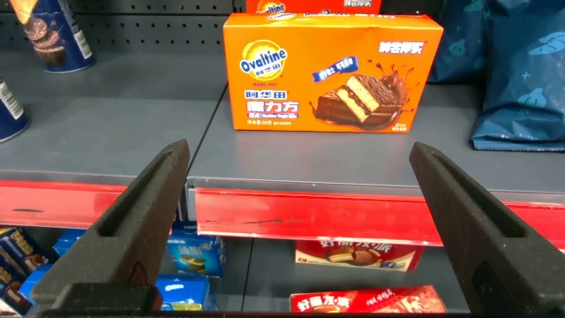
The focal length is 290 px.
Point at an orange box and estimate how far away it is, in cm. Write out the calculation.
Pixel: (328, 71)
Edges: (228, 70), (427, 74)
Span in the image = √((427 − 228)² + (74 − 70)²) = 199 px
True span ≈ 18.2 cm
Distance = focal length × true span ÷ span in the image = 290 × 18.2 ÷ 199 = 26.5 cm
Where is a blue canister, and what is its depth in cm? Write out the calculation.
Pixel: (46, 17)
Edges: (31, 42), (75, 20)
Span in the image = √((75 − 31)² + (42 − 20)²) = 49 px
True span ≈ 6.0 cm
Distance = focal length × true span ÷ span in the image = 290 × 6.0 ÷ 49 = 35.5 cm
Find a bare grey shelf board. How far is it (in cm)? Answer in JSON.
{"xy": [279, 278], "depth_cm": 62.6}
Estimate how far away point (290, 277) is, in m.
0.628
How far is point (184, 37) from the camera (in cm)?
44.7
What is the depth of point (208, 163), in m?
0.256
